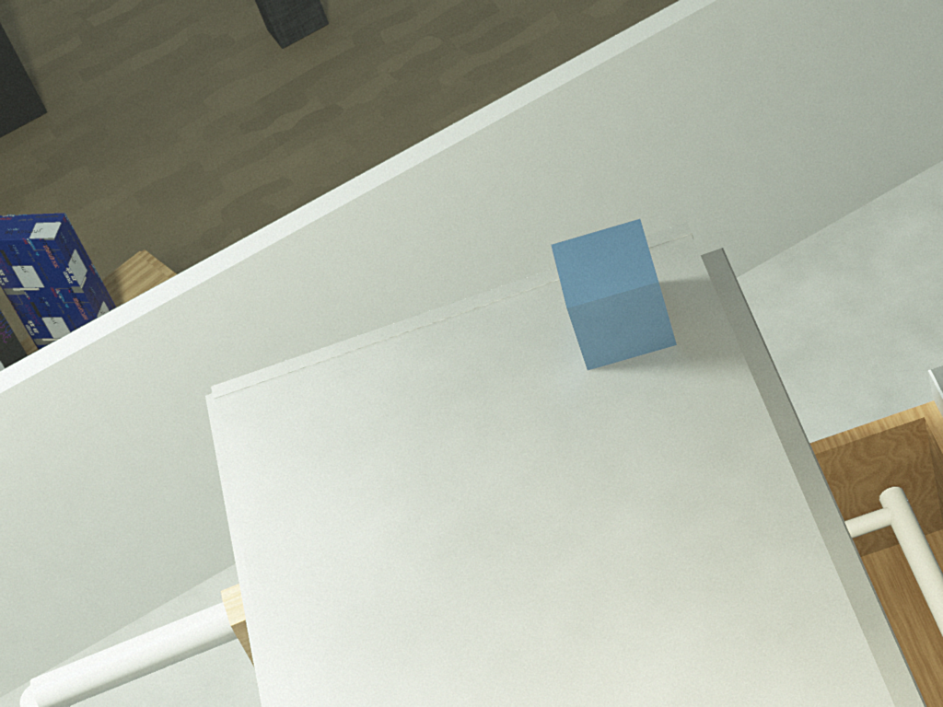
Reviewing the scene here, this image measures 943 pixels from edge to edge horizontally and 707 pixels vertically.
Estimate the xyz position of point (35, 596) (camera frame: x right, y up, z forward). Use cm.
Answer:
(-33.7, -18.8, 174.0)

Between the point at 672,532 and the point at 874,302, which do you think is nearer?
the point at 672,532

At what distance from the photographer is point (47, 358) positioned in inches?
63.70

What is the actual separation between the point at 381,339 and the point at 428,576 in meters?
0.140

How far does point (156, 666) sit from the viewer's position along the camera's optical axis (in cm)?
126.9

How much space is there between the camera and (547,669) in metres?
0.877

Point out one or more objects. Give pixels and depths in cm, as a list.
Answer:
- cube (612, 295): 94.6 cm

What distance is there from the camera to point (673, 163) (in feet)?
5.819

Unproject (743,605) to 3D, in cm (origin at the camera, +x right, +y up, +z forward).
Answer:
(10.6, -9.8, 87.4)

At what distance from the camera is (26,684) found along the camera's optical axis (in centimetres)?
179.0

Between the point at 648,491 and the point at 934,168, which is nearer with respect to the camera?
the point at 648,491

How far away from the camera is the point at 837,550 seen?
2.925ft

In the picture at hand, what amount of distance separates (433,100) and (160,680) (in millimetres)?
1942

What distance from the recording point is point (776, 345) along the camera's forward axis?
5.987ft

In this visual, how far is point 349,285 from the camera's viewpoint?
1.696 meters

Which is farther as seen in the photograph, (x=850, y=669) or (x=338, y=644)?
(x=338, y=644)

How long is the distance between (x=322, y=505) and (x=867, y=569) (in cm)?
34.8

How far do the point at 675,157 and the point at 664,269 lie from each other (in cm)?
77.8
